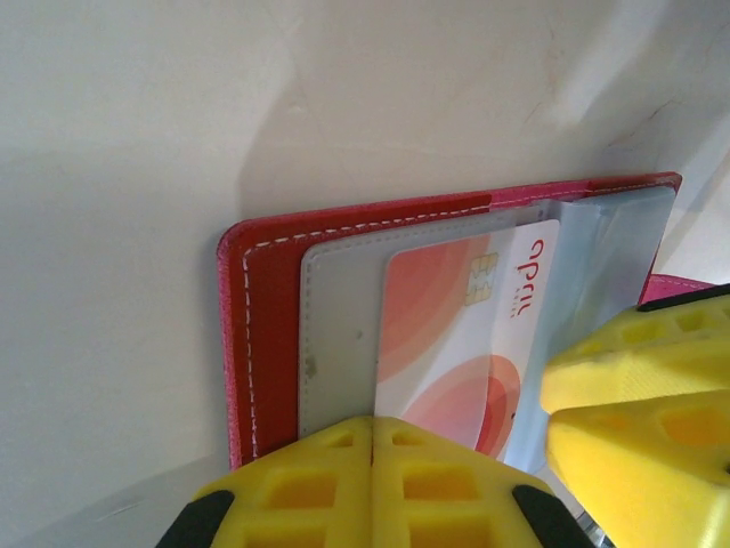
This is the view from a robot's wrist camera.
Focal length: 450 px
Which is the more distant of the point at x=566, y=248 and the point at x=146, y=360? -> The point at x=566, y=248
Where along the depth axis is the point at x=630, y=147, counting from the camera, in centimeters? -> 13.2 centimeters
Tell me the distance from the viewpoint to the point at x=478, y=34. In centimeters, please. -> 8.1 centimeters
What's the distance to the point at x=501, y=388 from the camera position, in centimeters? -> 11.9 centimeters
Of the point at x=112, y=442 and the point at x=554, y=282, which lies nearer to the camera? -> The point at x=112, y=442
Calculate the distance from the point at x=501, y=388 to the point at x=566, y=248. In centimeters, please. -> 4.0 centimeters
